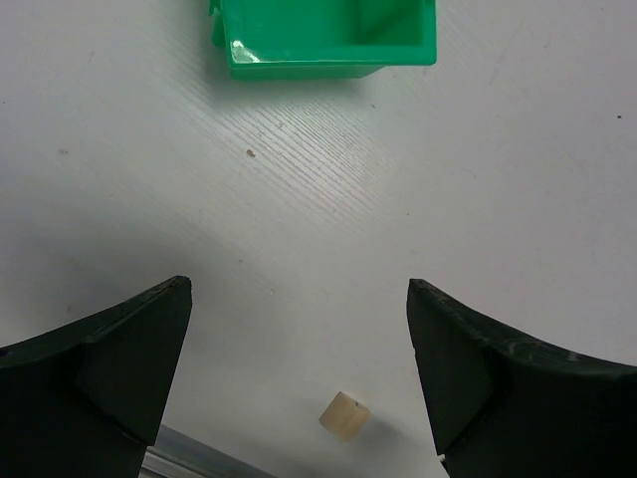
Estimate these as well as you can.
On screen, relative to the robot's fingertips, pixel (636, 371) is lower.
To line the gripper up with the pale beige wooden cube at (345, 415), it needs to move 3.5cm right.
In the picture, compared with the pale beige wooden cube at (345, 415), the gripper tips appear higher.
